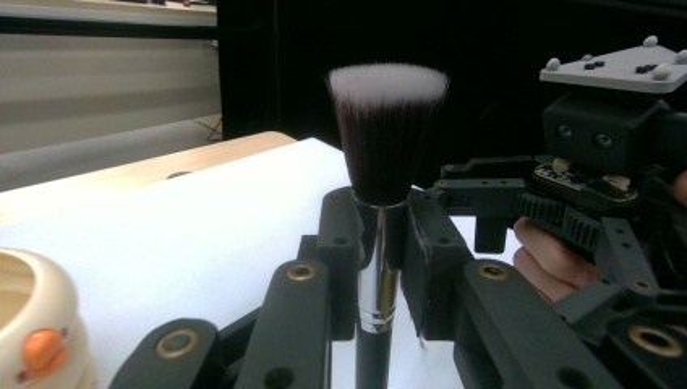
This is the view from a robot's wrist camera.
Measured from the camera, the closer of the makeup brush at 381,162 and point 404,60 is the makeup brush at 381,162.
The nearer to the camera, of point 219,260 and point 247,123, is point 219,260.
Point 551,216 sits 18.8 cm from the camera.
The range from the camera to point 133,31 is 101.1 cm.
